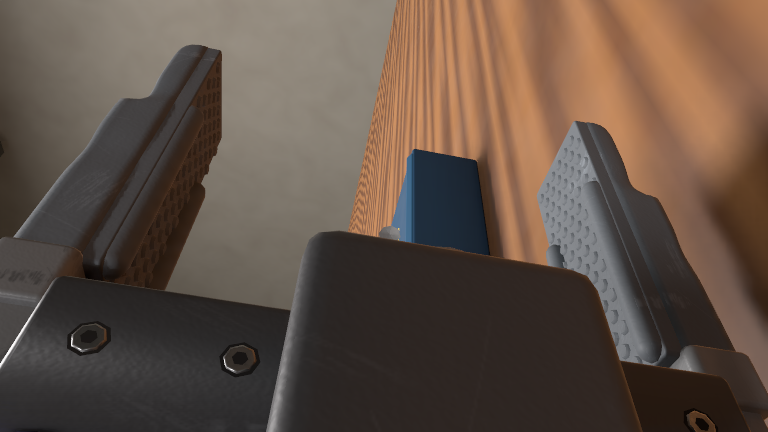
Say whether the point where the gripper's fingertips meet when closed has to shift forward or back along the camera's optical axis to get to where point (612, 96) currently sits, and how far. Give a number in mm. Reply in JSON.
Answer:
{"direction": "forward", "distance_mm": 67}

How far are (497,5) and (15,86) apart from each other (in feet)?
16.54

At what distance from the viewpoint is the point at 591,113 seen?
240 millimetres

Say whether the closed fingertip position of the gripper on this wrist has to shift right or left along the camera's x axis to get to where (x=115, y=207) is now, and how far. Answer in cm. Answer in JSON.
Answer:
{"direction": "left", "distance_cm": 4.9}

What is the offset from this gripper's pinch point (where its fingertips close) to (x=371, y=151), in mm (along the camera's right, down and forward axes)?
(-42, -178, 1593)

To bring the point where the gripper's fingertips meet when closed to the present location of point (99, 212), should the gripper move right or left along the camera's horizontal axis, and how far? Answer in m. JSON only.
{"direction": "left", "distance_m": 0.050}

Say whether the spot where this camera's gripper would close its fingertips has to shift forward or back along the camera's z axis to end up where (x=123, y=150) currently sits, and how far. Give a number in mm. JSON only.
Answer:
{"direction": "back", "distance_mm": 51}

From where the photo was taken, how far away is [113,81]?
4.33 meters

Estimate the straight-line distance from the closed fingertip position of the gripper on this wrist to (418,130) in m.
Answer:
0.62

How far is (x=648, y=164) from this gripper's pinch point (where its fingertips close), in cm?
9.4

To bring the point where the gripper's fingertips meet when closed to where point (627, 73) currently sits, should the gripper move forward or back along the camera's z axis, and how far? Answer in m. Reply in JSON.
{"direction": "forward", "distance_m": 0.058}

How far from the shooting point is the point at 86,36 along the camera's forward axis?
4093 millimetres

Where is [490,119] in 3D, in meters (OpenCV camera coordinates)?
(0.077, -0.070, 0.402)

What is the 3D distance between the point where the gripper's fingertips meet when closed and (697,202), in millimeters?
90

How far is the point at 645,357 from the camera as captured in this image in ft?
0.33

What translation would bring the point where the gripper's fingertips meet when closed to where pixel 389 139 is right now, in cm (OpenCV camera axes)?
(0.9, -13.9, 103.4)

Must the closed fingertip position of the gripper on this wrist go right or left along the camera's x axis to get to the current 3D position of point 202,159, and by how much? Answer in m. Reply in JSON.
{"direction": "left", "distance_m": 0.048}

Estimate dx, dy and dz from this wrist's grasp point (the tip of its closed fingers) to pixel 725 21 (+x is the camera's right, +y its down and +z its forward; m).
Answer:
(0.097, -0.032, 0.006)

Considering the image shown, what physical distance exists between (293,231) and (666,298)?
17.489ft

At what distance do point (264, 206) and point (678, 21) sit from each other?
16.762 feet
